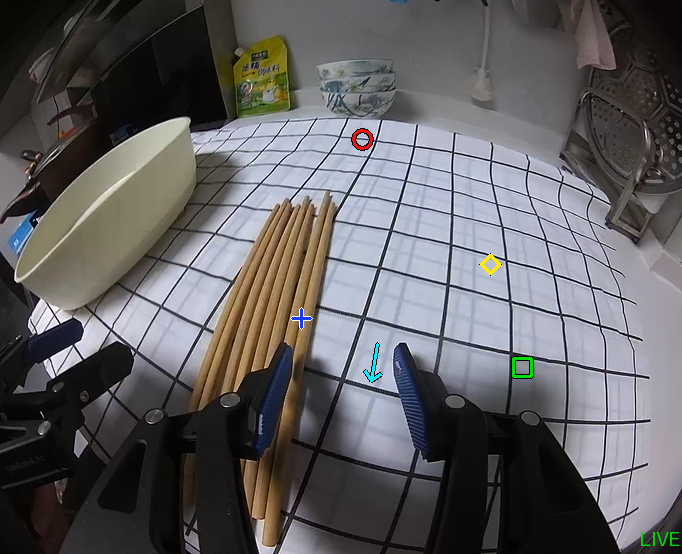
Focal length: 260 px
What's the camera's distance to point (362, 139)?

approximately 28.6 cm

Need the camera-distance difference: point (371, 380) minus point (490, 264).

approximately -4.0 cm

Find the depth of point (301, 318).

approximately 15.2 cm

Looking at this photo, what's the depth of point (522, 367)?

approximately 12.5 cm

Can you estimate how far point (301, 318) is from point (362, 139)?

approximately 24.8 cm

